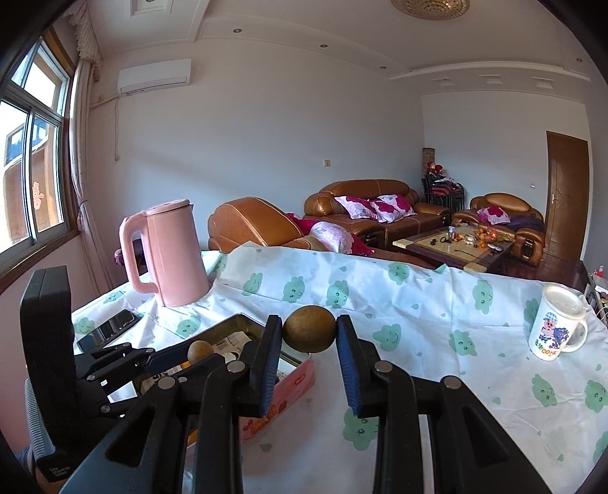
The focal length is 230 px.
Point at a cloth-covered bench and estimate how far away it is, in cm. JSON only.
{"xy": [418, 304], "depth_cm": 37.8}
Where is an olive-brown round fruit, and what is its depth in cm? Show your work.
Position in the image: (309, 334)
Edge pixels: (309, 305), (309, 353)
Span in the image = 353 - 305 = 48 px
Real span ≈ 2.6 cm
Depth = focal length · real span / span in the image = 230 · 2.6 / 48 = 12.5 cm
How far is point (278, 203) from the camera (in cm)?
267.9
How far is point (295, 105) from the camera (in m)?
2.410
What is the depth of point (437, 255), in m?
1.483
